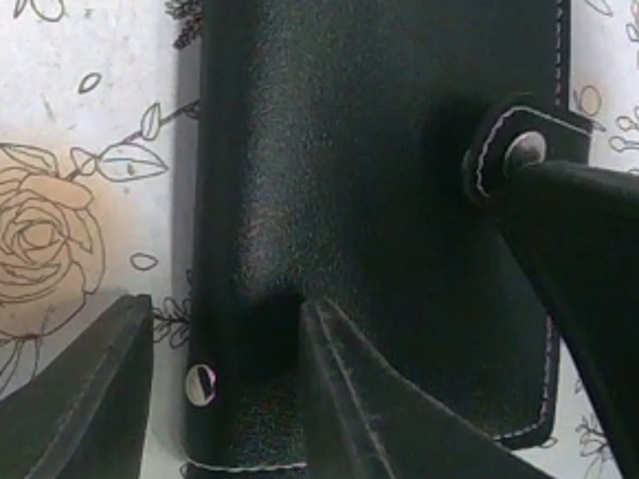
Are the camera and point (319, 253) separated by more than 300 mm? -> no
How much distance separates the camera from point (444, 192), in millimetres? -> 170 mm
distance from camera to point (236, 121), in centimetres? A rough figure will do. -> 15 cm
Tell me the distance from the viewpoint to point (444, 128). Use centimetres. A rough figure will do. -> 17 cm
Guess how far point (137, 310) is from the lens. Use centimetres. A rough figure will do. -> 14 cm
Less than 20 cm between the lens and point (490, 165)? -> yes
